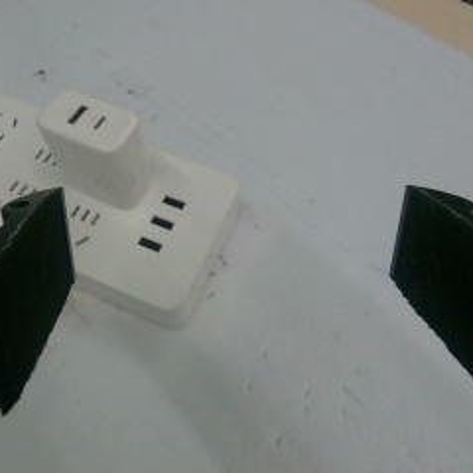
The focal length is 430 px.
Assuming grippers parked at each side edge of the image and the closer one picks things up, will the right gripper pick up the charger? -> no
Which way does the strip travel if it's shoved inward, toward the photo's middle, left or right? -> right
